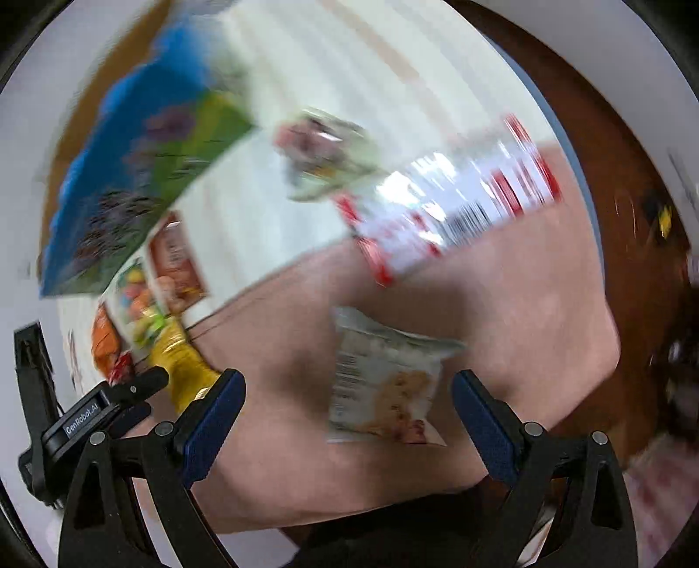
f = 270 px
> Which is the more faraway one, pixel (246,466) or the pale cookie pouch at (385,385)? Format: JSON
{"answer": "pixel (246,466)"}
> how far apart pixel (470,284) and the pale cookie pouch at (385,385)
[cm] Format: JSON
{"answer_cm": 9.6}
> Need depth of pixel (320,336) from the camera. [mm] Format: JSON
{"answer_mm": 205}
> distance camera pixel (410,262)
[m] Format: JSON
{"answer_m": 0.180}
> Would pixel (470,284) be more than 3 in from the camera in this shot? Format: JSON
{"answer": true}
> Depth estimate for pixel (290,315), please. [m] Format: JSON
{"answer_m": 0.210}
